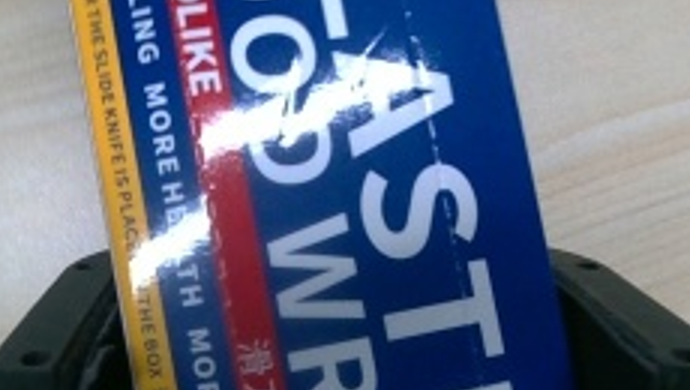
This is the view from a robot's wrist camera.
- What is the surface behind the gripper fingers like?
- Pale, with a wood grain
- Tell me the distance from the camera to the box located at column 352, row 193. A rough figure will do.
- That's 79 mm.
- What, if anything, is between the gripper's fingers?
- A blue box with white lettering and red and yellow stripes is between the black fingers.
- Is the surface at column 355, row 124 less than 200 mm out from the lens?
- yes
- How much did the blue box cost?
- The photo doesn't show a price, so I can't tell what it cost.
